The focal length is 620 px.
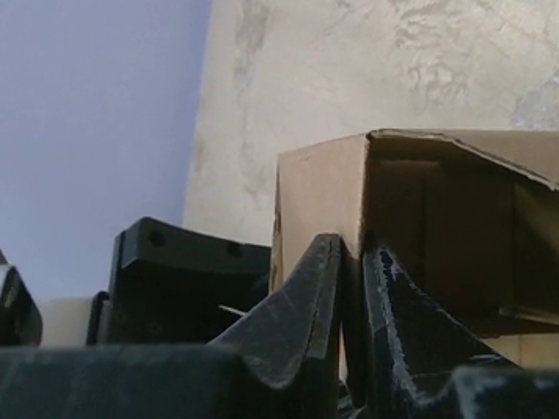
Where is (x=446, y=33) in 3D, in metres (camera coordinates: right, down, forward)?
(0.083, -0.087, 0.295)

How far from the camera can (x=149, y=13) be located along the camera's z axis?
0.686m

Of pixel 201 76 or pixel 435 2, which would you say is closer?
pixel 435 2

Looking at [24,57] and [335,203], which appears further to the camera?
[24,57]

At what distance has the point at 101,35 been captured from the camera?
67.9cm

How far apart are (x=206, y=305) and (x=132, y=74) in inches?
19.26

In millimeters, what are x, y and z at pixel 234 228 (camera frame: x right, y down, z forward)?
(-40, 17, 579)

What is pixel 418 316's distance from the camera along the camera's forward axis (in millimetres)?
93

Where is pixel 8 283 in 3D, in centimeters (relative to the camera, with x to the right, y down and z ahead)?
(-8.3, 2.3, 20.4)

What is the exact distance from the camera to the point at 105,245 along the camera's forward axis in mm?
763

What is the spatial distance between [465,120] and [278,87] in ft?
0.771

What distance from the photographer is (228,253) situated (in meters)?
0.268

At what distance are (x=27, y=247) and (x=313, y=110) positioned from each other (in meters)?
0.443

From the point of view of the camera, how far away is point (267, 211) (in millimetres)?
505

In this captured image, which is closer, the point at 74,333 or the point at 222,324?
the point at 74,333

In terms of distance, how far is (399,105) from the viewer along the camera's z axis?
0.332m

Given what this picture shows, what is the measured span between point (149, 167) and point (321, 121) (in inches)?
14.58

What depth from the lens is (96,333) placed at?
25.0 centimetres

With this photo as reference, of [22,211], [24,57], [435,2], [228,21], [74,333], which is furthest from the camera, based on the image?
[22,211]

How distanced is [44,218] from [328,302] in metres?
0.682

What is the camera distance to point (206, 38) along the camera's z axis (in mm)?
712

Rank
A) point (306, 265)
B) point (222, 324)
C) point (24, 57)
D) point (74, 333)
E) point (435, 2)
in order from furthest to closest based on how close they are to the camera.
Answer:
point (24, 57) > point (435, 2) > point (222, 324) > point (74, 333) > point (306, 265)

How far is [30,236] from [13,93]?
0.161 meters
